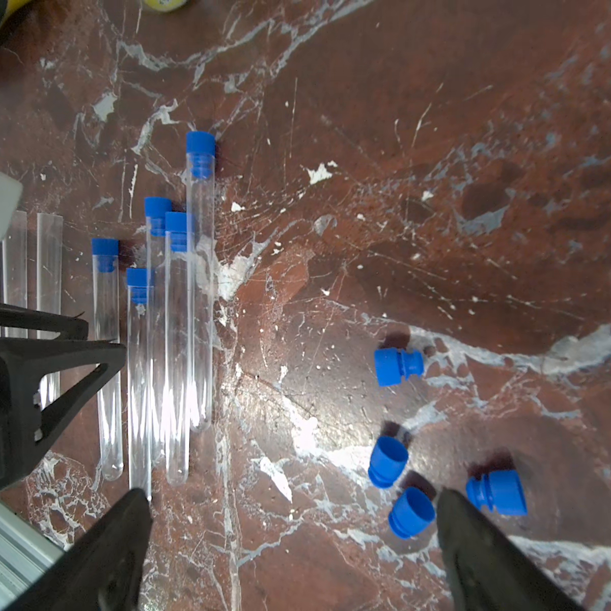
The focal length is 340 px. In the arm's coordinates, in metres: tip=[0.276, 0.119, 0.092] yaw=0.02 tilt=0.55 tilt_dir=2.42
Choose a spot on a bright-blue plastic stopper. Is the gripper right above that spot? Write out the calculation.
Bright-blue plastic stopper: at (398, 363)
Going straight down, the gripper lands at: (363, 398)
Gap right in the image ≈ 0.017 m
Gap up in the image ≈ 0.022 m
Image right, in the arm's axes = (cos(yaw), sin(yaw)) = (cos(0.02), sin(0.02)) = (1.000, 0.020)
Image up, in the arm's axes = (-sin(yaw), cos(yaw)) = (-0.020, 1.000)
Move = gap right * image right + gap up * image up = 0.017 * (1.000, 0.020) + 0.022 * (-0.020, 1.000) = (0.017, 0.022) m
Goal = tip + move = (0.276, 0.119) + (0.017, 0.022) = (0.293, 0.141) m
Distance to move = sqrt(0.017^2 + 0.022^2) = 0.028 m
Lined up (within 0.02 m)? 0.028 >= 0.02, so no
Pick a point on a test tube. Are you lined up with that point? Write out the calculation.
Test tube: at (201, 145)
Going straight down, the gripper lands at: (363, 398)
Gap right in the image ≈ -0.086 m
Gap up in the image ≈ 0.121 m
Image right, in the arm's axes = (cos(yaw), sin(yaw)) = (cos(0.02), sin(0.02)) = (1.000, 0.020)
Image up, in the arm's axes = (-sin(yaw), cos(yaw)) = (-0.020, 1.000)
Move = gap right * image right + gap up * image up = -0.086 * (1.000, 0.020) + 0.121 * (-0.020, 1.000) = (-0.088, 0.119) m
Goal = tip + move = (0.276, 0.119) + (-0.088, 0.119) = (0.188, 0.238) m
Distance to move = sqrt((-0.088)^2 + 0.119^2) = 0.148 m
Lined up (within 0.02 m)? 0.148 >= 0.02, so no
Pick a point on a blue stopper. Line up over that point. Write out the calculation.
Blue stopper: at (493, 489)
Going straight down, the gripper lands at: (363, 398)
Gap right in the image ≈ 0.057 m
Gap up in the image ≈ -0.023 m
Image right, in the arm's axes = (cos(yaw), sin(yaw)) = (cos(0.02), sin(0.02)) = (1.000, 0.020)
Image up, in the arm's axes = (-sin(yaw), cos(yaw)) = (-0.020, 1.000)
Move = gap right * image right + gap up * image up = 0.057 * (1.000, 0.020) + (-0.023) * (-0.020, 1.000) = (0.057, -0.022) m
Goal = tip + move = (0.276, 0.119) + (0.057, -0.022) = (0.333, 0.097) m
Distance to move = sqrt(0.057^2 + (-0.022)^2) = 0.061 m
Lined up before moving (within 0.02 m)? 0.061 >= 0.02, so no
